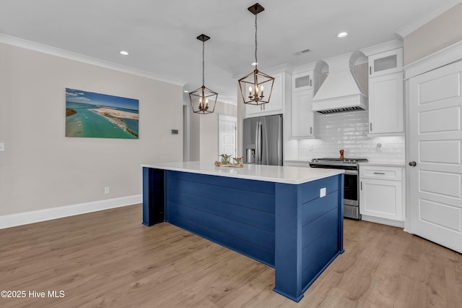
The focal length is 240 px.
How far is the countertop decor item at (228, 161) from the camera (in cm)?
290.2
